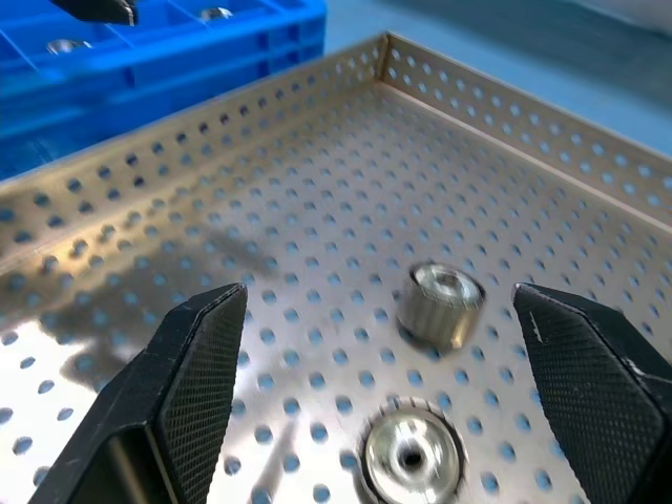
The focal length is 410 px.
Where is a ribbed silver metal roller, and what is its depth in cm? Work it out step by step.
Location: (442, 303)
Endpoints: (404, 291), (476, 321)
Apparent size = sqrt((476 - 404)**2 + (321 - 291)**2) = 78 px
Actual size ~ 3.2 cm
Depth = focal length * actual size / apparent size = 410 * 3.2 / 78 = 16.8 cm
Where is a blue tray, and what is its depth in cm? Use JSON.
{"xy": [82, 97], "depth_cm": 21.0}
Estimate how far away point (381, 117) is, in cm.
31.0
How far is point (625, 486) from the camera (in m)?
0.062
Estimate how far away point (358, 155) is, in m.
0.276
